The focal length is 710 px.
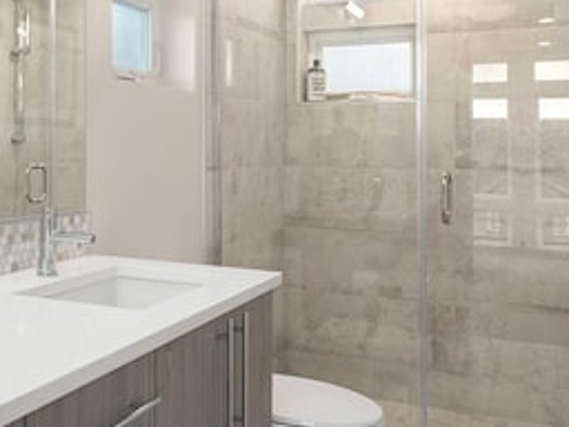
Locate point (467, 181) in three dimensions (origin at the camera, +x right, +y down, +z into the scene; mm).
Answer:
(757, -139, 3099)

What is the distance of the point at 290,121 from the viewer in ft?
10.9

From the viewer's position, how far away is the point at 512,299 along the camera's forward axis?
3144mm

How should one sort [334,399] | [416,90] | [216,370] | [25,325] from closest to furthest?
[25,325]
[216,370]
[334,399]
[416,90]

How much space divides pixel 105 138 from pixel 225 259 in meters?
0.93

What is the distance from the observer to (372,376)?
3249 mm

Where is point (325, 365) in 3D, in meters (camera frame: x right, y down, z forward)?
(0.17, 0.69, 3.32)

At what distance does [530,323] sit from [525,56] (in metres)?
1.11

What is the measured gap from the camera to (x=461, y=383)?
3192 millimetres

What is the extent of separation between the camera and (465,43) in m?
3.09

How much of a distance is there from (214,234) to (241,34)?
0.86 metres

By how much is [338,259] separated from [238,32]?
3.65 feet

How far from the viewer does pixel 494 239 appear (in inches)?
123

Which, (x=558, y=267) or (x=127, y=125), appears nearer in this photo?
(x=127, y=125)

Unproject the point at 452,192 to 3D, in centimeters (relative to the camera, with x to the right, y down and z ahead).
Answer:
(69, -9, 311)

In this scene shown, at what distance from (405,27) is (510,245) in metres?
1.01

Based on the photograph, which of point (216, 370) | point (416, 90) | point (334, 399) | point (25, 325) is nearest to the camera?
point (25, 325)

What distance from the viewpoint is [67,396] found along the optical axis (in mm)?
1051

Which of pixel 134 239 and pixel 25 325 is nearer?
pixel 25 325

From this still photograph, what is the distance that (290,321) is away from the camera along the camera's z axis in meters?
3.34

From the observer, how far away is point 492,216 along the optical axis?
10.2 ft

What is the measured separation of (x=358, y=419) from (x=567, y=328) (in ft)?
4.45

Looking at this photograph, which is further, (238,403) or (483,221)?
(483,221)
